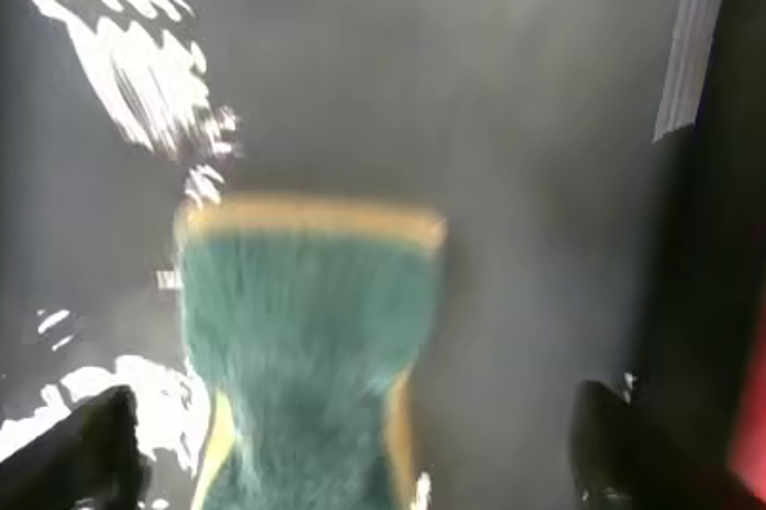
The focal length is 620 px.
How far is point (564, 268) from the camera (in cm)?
15.4
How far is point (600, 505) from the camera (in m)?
0.085
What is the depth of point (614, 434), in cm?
8.0
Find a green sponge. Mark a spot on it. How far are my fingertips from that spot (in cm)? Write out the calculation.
Where the fingertips would meet: pixel (353, 419), depth ≈ 9.5 cm
Green sponge: pixel (302, 361), depth ≈ 13.1 cm
Ahead = object depth − fingertip depth = 13.1 − 9.5 = 3.6 cm
Right of the fingertips ≈ -1.1 cm
Down from the fingertips ≈ 0.1 cm
Total distance = √(ahead² + right² + down²) = √(3.6² + (-1.1)² + 0.1²) = 3.8 cm
